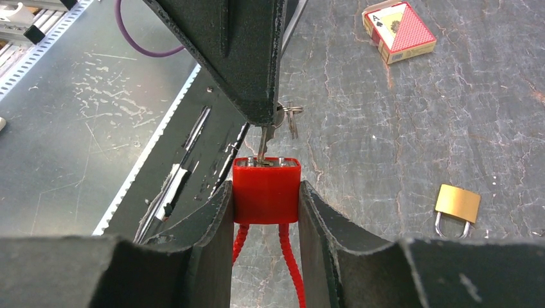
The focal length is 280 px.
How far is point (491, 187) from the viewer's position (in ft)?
0.96

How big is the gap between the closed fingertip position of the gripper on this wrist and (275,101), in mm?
47

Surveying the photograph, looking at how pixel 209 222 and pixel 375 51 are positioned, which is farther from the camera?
pixel 375 51

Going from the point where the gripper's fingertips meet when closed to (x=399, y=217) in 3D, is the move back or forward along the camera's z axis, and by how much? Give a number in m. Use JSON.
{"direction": "forward", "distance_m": 0.145}

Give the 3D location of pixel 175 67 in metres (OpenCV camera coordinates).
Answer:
(-0.159, -0.145, 0.457)

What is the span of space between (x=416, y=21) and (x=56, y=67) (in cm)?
61.7

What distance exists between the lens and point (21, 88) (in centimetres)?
50.1

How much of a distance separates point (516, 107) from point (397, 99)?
0.13 meters

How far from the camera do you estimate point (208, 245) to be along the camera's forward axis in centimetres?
7.3

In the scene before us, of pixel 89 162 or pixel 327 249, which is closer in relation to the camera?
pixel 327 249

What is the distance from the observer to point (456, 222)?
28.1cm

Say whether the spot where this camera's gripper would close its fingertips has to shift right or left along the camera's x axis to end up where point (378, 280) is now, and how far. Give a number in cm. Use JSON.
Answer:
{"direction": "right", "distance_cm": 1.9}

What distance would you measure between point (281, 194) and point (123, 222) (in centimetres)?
29.0

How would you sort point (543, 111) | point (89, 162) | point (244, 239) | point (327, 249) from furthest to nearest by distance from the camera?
point (89, 162)
point (543, 111)
point (244, 239)
point (327, 249)

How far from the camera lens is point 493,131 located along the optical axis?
32.0 cm

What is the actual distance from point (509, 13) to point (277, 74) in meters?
0.47

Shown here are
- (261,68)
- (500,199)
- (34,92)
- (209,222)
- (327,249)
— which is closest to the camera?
(327,249)

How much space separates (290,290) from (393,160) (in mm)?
185

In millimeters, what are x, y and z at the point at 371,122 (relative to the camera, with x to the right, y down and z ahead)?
(127, -41, 352)

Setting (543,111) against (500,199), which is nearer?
(500,199)

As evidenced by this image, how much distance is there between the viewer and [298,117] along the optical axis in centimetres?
37.5

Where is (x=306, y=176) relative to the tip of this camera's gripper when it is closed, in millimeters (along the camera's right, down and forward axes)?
(44, 10, 184)

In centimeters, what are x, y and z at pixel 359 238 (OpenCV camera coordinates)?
(2.4, 2.2, 7.4)

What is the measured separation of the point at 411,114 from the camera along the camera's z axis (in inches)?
13.70

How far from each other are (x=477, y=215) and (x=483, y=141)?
0.298ft

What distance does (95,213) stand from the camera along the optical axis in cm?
35.7

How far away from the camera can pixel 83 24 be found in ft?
1.84
